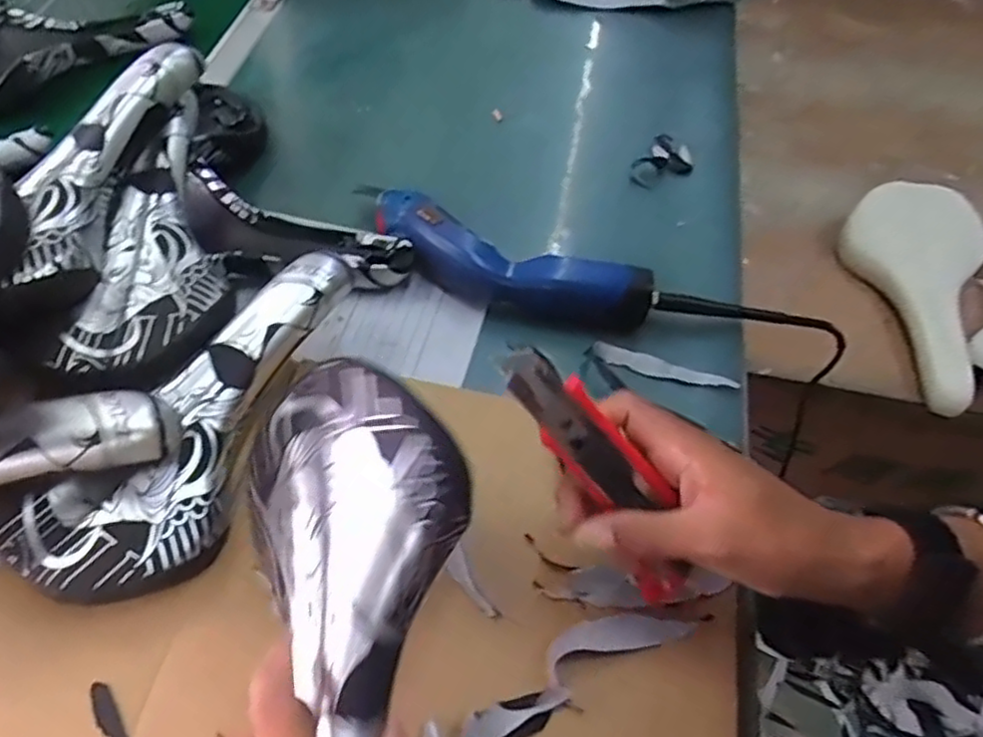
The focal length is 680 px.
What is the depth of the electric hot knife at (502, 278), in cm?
51.3
